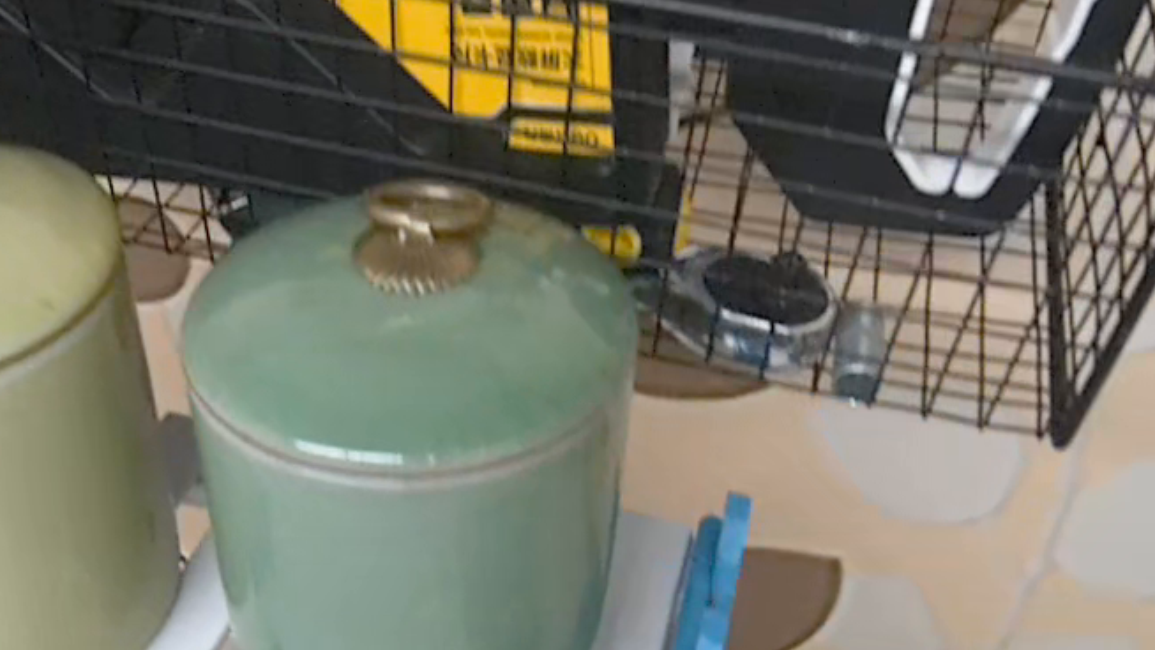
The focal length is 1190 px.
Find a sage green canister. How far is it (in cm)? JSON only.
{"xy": [410, 481], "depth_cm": 18.7}
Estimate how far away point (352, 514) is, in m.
0.191
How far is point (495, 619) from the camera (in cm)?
20.9
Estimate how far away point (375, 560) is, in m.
0.196
